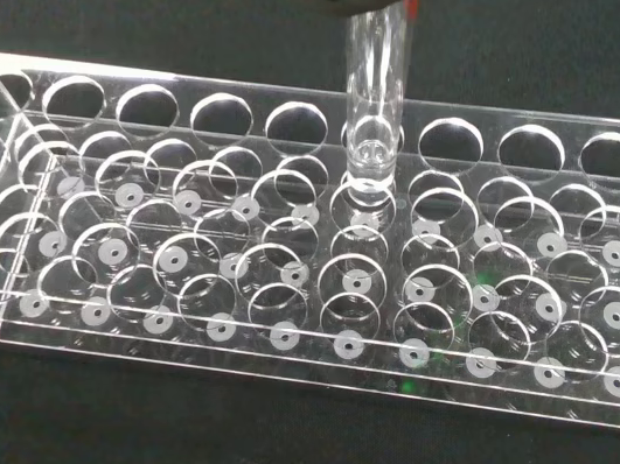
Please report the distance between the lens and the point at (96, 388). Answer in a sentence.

It's about 10.3 inches away.

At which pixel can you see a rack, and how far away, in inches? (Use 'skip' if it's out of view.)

(310, 246), 10.9 inches

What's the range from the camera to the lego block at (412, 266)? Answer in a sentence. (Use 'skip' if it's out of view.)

skip

